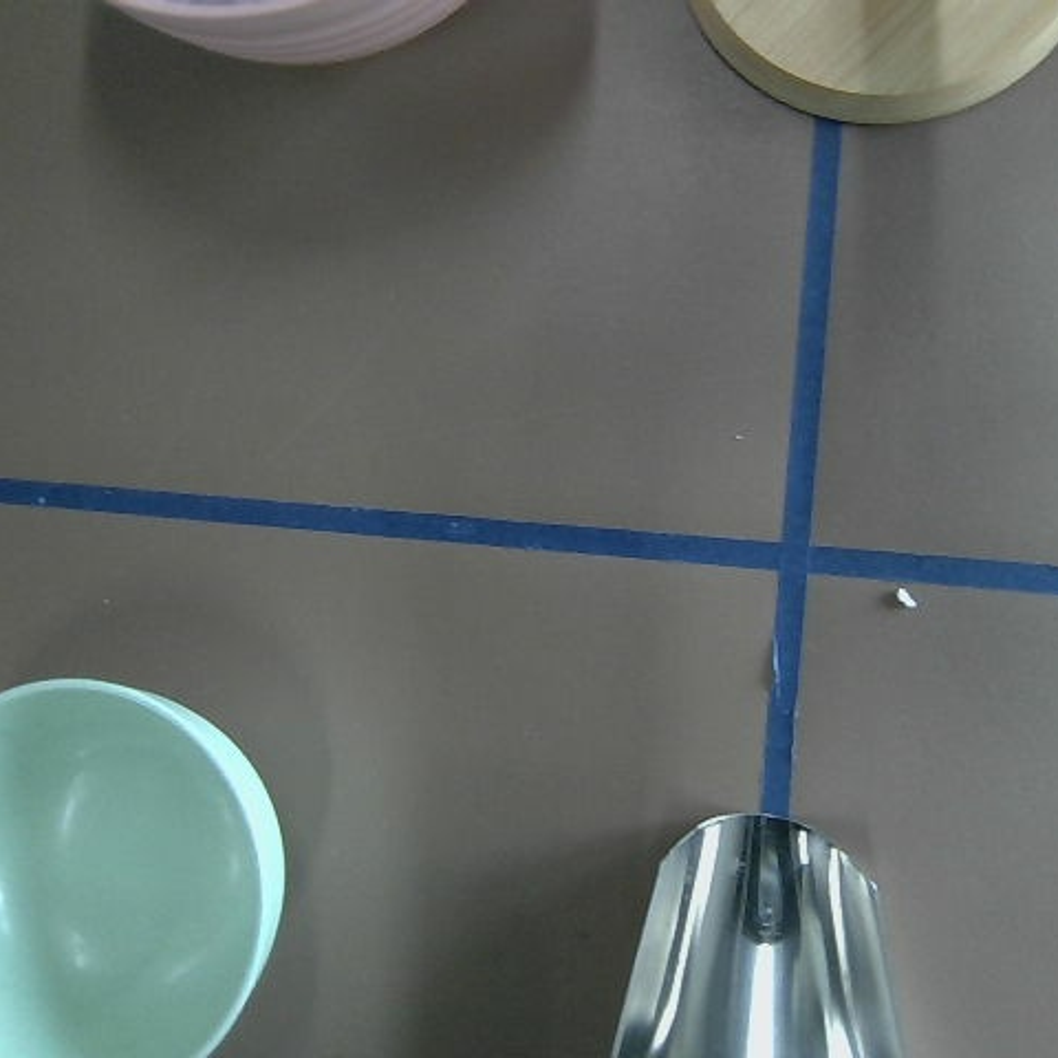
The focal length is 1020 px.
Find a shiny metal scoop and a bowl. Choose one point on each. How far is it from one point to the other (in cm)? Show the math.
Shiny metal scoop: pixel (759, 964), depth ~ 32.9 cm
Bowl: pixel (89, 871), depth ~ 37.3 cm
Gap in the image plane ~ 23.9 cm
Depth gap = 37.3 - 32.9 = 4.4 cm
Straight-line distance = sqrt(gap in the image plane**2 + depth gap**2) = sqrt(23.9**2 + 4.4**2) = 24.3 cm
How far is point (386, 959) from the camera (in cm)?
36.7
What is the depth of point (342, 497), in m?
0.381
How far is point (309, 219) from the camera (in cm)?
39.0
